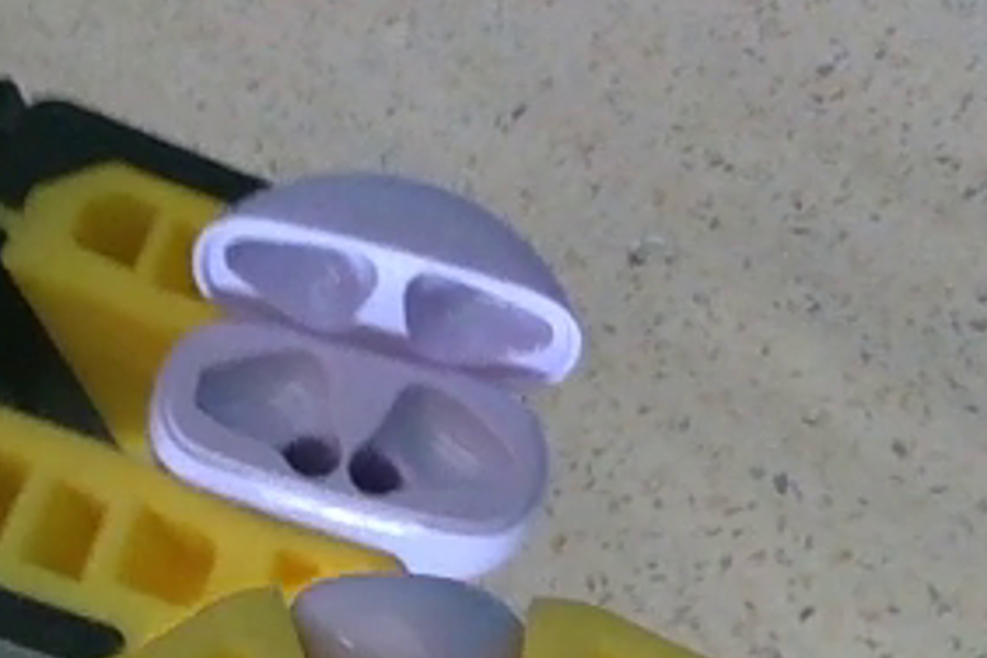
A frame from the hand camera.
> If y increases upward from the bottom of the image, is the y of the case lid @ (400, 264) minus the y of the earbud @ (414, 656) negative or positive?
positive
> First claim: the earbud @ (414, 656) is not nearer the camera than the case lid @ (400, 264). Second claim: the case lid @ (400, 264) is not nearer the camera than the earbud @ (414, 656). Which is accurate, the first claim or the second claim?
the second claim
